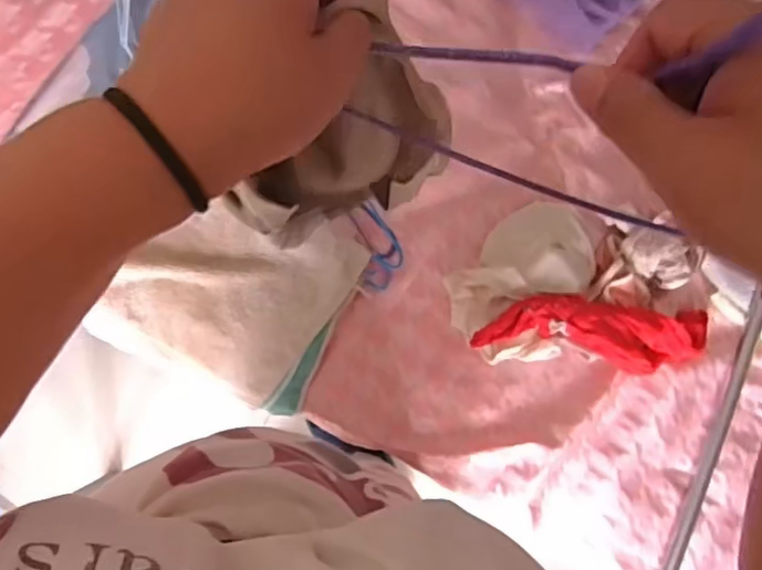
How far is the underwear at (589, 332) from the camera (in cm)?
83.0
